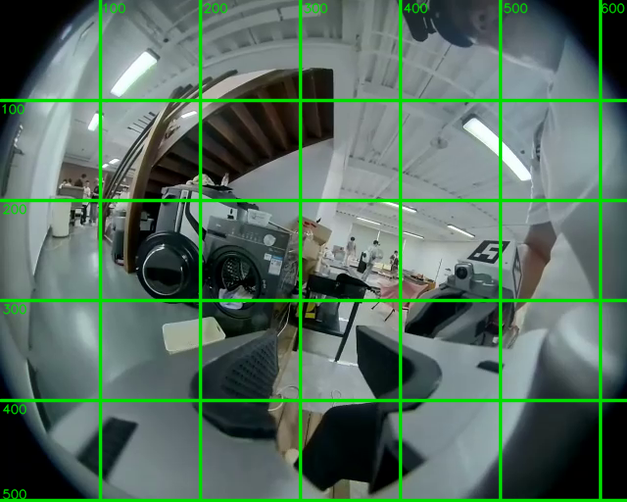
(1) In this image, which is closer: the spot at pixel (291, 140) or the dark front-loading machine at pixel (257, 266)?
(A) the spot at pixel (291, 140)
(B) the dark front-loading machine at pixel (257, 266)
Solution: (B)
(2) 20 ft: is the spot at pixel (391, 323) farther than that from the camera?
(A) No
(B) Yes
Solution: (A)
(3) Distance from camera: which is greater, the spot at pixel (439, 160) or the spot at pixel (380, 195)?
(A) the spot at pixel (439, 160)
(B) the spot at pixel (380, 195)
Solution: (B)
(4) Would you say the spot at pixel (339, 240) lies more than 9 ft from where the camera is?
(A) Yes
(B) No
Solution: (A)
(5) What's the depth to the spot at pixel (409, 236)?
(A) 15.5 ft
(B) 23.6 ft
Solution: (A)
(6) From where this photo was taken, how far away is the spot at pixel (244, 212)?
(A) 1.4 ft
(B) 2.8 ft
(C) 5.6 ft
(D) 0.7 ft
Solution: (C)
